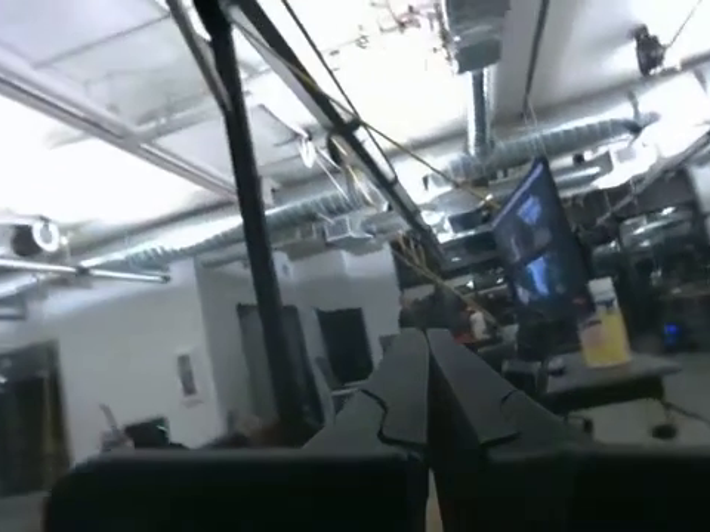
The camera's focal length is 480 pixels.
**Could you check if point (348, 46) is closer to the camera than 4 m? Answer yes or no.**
Yes

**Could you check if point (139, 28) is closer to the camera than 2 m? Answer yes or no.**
No

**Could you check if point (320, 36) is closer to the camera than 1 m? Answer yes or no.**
No

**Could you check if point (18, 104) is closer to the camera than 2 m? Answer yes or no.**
No

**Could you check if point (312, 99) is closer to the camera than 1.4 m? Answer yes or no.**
No

